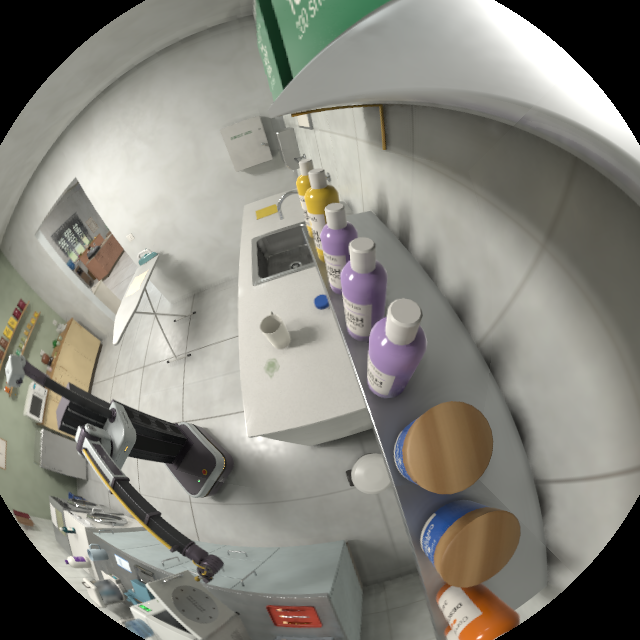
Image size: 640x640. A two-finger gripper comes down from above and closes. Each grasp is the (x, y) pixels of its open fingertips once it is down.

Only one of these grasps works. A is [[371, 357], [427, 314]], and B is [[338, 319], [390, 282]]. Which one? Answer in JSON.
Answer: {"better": "A", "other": "misses"}

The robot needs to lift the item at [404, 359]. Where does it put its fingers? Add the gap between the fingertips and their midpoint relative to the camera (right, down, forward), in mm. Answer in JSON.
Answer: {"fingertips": [[367, 324], [431, 348]], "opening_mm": 60, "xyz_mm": [68, 14, 180]}

